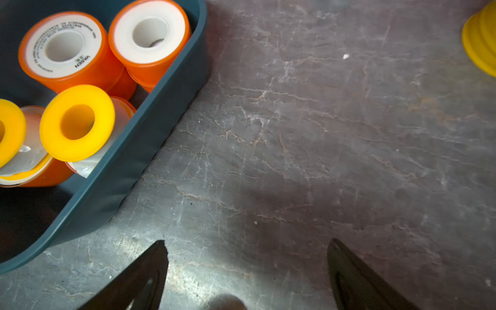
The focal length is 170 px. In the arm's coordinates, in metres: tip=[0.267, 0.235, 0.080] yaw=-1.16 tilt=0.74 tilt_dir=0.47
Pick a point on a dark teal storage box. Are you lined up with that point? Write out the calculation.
Dark teal storage box: at (45, 216)
Going straight down, the gripper lands at: (249, 231)
Offset right in the picture: about -0.187 m
Offset up in the picture: about 0.009 m
Picture right, in the arm's axes = (cos(yaw), sin(yaw)) = (cos(-1.16), sin(-1.16)) = (0.399, -0.917)
Picture up, in the arm's axes = (-sin(yaw), cos(yaw)) = (0.917, 0.399)
Move = offset right * picture right + offset up * picture up = -0.187 * (0.399, -0.917) + 0.009 * (0.917, 0.399) = (-0.066, 0.175) m
Goal = tip + move = (0.267, 0.235) + (-0.066, 0.175) = (0.201, 0.410) m
Distance to move = sqrt((-0.066)^2 + 0.175^2) = 0.187 m
Lined up (within 0.02 m)? 0.187 >= 0.02, so no
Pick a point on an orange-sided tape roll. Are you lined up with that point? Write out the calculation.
Orange-sided tape roll: at (150, 30)
Going straight down, the gripper lands at: (249, 231)
Offset right in the picture: about -0.090 m
Offset up in the picture: about 0.166 m
Picture right, in the arm's axes = (cos(yaw), sin(yaw)) = (cos(-1.16), sin(-1.16)) = (0.399, -0.917)
Picture up, in the arm's axes = (-sin(yaw), cos(yaw)) = (0.917, 0.399)
Move = offset right * picture right + offset up * picture up = -0.090 * (0.399, -0.917) + 0.166 * (0.917, 0.399) = (0.116, 0.149) m
Goal = tip + move = (0.267, 0.235) + (0.116, 0.149) = (0.383, 0.384) m
Distance to move = sqrt(0.116^2 + 0.149^2) = 0.189 m
Lined up (within 0.02 m)? 0.189 >= 0.02, so no
